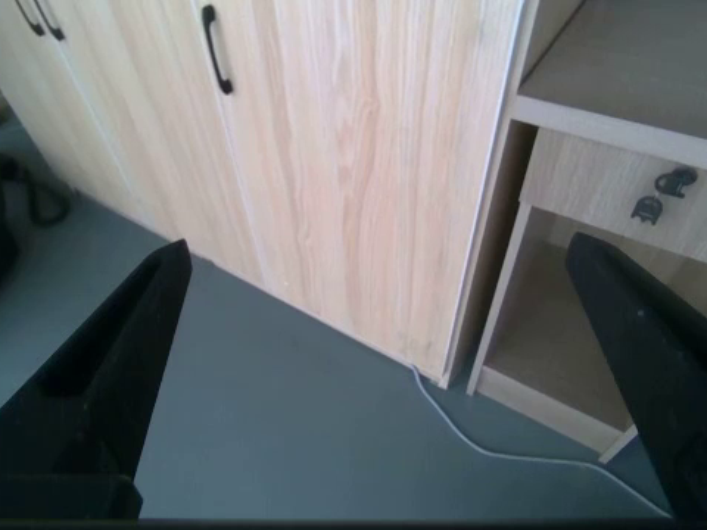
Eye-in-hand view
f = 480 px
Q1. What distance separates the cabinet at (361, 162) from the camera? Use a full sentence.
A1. The distance between the lens and the cabinet at (361, 162) is 68.4 centimeters.

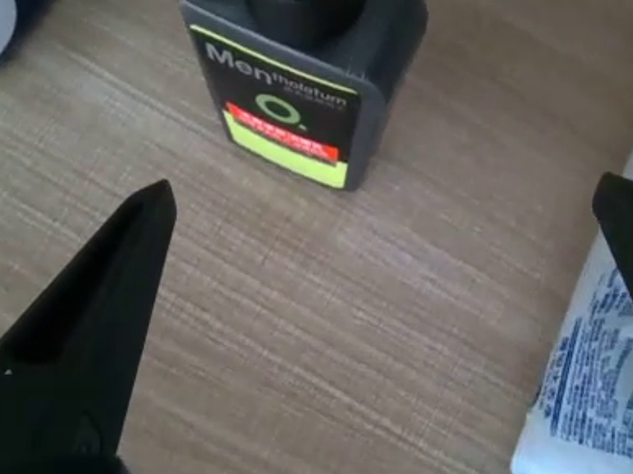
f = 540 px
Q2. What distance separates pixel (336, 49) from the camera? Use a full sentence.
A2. The distance between the lens and pixel (336, 49) is 13.7 centimeters.

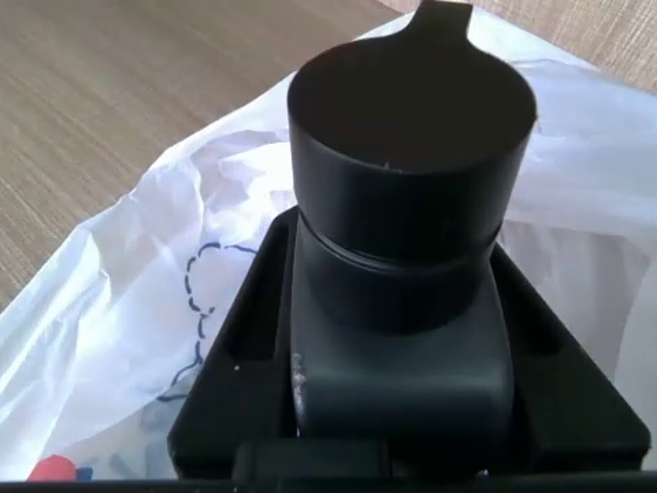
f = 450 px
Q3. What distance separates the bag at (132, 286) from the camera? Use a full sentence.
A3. The distance between the lens and the bag at (132, 286) is 16.5 centimeters.

